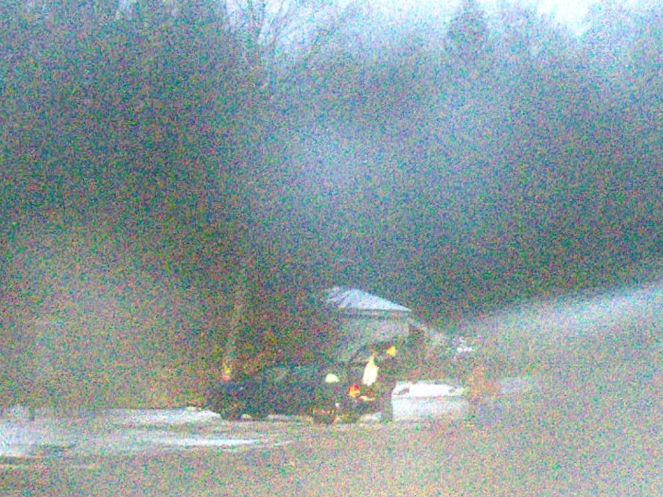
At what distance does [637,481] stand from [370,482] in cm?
357

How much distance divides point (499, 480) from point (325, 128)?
26.0 meters

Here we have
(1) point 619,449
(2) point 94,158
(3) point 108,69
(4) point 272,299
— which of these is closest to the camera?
(1) point 619,449

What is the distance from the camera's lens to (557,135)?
221ft

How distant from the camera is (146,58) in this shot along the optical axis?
34.7 metres

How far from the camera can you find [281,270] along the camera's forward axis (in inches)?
1730

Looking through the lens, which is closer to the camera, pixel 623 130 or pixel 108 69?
pixel 108 69

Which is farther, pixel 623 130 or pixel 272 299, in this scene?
pixel 623 130

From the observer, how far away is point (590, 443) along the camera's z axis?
29721 mm

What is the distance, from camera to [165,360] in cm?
4254

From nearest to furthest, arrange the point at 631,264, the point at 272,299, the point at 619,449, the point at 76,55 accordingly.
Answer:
the point at 619,449, the point at 76,55, the point at 272,299, the point at 631,264

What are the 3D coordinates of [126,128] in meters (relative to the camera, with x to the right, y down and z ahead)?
(-4.99, -2.79, 38.11)

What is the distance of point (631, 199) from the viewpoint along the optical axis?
6574 cm

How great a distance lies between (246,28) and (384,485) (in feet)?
65.9

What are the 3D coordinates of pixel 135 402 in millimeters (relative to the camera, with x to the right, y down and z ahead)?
(-5598, 4211, 44309)

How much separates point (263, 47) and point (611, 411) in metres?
13.4

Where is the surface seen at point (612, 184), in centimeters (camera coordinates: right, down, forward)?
(1240, -271, 6692)

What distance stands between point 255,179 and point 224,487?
24209 millimetres

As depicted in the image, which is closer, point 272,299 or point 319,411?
point 319,411

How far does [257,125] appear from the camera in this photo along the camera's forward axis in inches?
1656

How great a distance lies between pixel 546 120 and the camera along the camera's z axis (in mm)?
68348

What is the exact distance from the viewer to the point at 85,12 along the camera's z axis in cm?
3763

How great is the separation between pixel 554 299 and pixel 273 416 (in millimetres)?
30810
